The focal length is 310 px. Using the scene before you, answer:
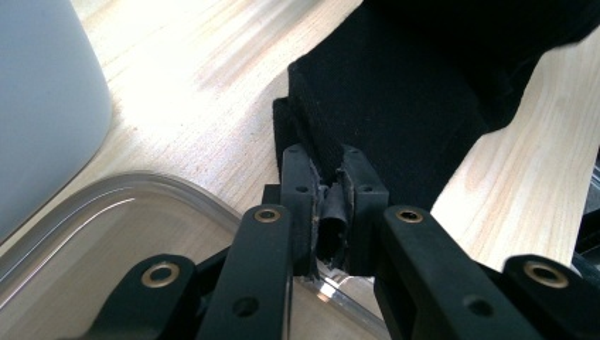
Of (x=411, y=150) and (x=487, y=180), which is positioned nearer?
(x=411, y=150)

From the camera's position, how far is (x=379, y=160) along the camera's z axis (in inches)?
5.00

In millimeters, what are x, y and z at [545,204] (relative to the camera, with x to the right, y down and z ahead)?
(131, 18, 163)

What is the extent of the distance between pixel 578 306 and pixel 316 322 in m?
0.085

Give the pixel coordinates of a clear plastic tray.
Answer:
(128,213)

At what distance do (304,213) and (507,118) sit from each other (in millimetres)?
157

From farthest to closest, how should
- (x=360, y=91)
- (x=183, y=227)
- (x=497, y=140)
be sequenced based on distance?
(x=497, y=140), (x=360, y=91), (x=183, y=227)

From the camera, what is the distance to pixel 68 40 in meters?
0.077

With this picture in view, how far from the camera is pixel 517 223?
154 mm

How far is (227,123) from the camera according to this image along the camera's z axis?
13.4cm

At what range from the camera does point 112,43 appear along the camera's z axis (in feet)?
0.436

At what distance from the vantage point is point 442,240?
0.062m

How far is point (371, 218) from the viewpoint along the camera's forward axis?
0.076 m

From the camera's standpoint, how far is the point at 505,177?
0.162 meters

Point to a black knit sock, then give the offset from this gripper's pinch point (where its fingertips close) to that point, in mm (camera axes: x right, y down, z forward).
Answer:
(418, 106), offset (47, -38, 34)

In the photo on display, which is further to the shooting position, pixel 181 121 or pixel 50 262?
pixel 181 121

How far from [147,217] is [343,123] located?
0.281 feet

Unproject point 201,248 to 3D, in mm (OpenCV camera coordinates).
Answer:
(-37, 29, 115)
